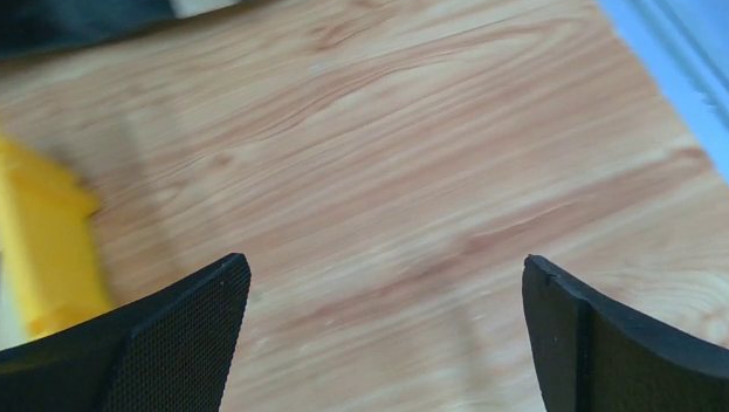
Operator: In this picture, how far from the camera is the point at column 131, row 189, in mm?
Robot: 313 millimeters.
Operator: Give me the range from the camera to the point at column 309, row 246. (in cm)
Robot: 28.6 centimeters.
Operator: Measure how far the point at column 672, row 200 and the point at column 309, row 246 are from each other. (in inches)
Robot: 8.1 inches.
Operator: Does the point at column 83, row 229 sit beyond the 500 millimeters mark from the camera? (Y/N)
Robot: N.
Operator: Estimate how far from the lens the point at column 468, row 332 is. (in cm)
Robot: 25.9 centimeters.
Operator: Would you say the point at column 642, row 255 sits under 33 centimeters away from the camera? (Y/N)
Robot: Y.
